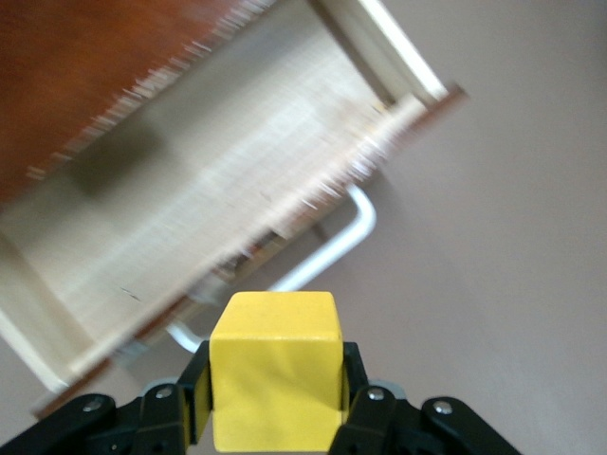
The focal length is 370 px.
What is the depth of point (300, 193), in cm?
28.5
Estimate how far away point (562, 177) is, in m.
0.41
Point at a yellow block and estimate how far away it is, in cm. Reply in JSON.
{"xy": [277, 345], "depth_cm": 12.9}
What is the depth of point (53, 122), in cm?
19.5
